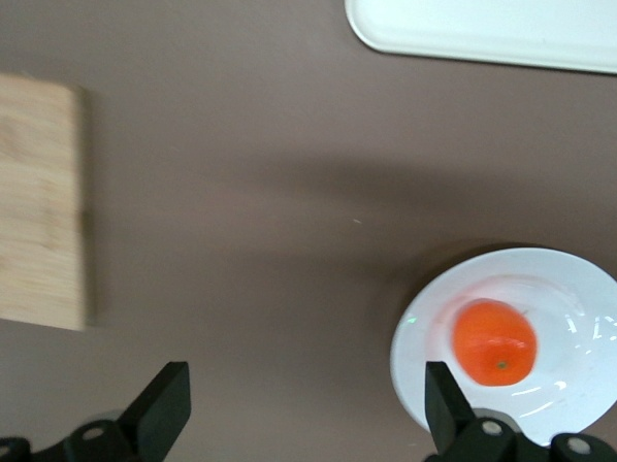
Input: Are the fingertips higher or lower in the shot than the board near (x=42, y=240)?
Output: In the shot, the fingertips appear lower than the board near (x=42, y=240).
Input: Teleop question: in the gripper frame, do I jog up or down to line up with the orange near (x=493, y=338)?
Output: You'd move down.
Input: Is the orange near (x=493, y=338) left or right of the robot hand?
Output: Should be right.
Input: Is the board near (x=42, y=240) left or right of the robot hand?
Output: Should be left.
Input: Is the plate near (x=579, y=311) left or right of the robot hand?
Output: Should be right.
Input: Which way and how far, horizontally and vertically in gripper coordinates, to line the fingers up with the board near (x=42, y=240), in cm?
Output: To line the gripper up with the board near (x=42, y=240) in its own frame, it should move 26.3 centimetres to the left and 2.3 centimetres up.
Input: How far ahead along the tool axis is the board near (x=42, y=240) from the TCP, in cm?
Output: Close to 21.1 centimetres.
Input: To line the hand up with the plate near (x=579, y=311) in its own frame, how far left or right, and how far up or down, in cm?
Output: Shift 24.1 centimetres to the right and 4.3 centimetres down.
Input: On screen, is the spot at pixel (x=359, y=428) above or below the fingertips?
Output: In the picture, the spot at pixel (x=359, y=428) is below the fingertips.
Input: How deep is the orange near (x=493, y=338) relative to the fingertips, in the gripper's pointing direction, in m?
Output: Roughly 0.180 metres ahead of the tips.
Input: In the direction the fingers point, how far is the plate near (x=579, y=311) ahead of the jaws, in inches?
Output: Around 8.1 inches to go.
